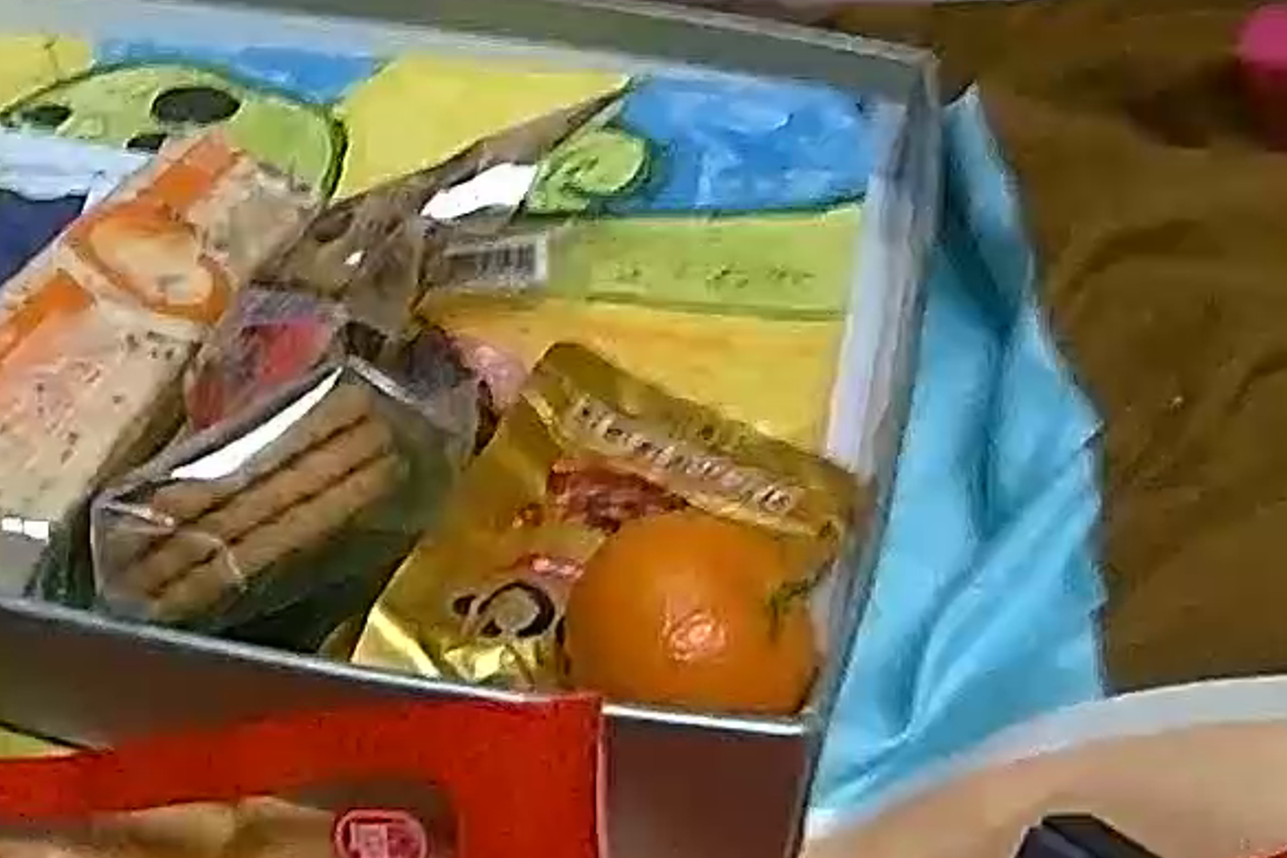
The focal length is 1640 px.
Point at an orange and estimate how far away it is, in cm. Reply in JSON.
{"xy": [689, 610], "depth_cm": 21.3}
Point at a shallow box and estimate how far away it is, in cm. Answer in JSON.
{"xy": [700, 788], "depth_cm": 21.0}
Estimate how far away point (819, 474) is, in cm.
28.6
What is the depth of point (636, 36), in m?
0.42
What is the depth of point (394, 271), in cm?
28.8
